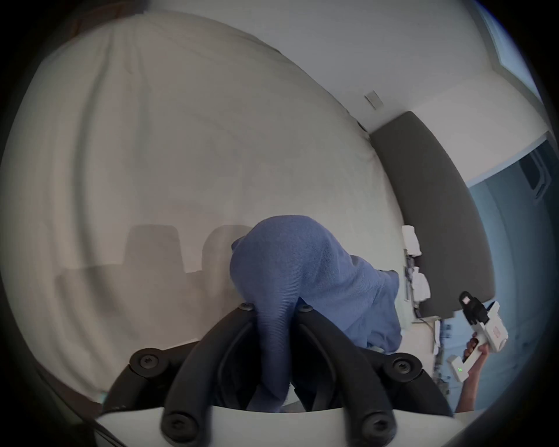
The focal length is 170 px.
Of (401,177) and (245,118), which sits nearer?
(245,118)

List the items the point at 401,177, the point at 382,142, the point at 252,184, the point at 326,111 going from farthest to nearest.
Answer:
the point at 382,142
the point at 401,177
the point at 326,111
the point at 252,184

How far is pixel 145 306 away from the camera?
0.313 feet

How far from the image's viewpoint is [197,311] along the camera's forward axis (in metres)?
0.121

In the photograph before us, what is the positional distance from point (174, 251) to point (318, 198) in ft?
0.795

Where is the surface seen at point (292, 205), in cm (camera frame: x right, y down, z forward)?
(1.9, -2.8, 24.2)

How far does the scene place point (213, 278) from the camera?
5.58 inches

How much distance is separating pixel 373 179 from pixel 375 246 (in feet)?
1.258

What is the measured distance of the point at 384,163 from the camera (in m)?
1.049

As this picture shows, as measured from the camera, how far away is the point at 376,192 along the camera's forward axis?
1.911 ft

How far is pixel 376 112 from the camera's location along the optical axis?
41.11 inches

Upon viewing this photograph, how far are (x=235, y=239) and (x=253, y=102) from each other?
28.7 cm

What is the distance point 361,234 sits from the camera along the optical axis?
359 mm

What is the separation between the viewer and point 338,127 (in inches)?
23.72

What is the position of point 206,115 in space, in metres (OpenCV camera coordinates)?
(-0.107, -0.161, 0.195)

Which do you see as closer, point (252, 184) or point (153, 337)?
point (153, 337)

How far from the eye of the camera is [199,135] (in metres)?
0.178

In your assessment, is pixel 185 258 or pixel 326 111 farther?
pixel 326 111

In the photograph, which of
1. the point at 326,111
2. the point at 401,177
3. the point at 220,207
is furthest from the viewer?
the point at 401,177

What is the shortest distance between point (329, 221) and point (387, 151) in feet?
3.989

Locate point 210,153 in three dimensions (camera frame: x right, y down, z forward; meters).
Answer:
(-0.085, -0.087, 0.181)

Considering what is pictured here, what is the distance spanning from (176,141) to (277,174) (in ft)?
0.493
